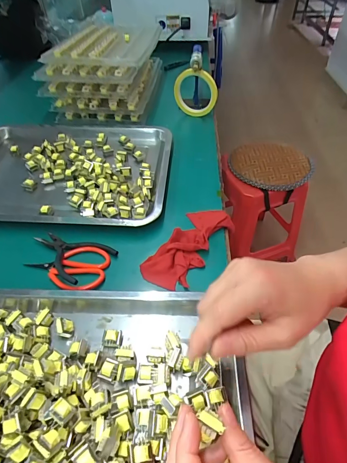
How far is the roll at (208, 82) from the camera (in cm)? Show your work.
Edges: (192, 68), (192, 116)
Real size ≈ 10.8 cm
Apparent size = 116 - 68 = 48 px
Focal length ≈ 300 px
Depth = focal length · real size / apparent size = 300 · 10.8 / 48 = 67.5 cm
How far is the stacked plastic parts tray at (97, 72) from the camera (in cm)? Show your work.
Edges: (33, 73), (161, 73)
Real size ≈ 31.5 cm
Apparent size = 161 - 33 = 128 px
Depth = focal length · real size / apparent size = 300 · 31.5 / 128 = 73.8 cm
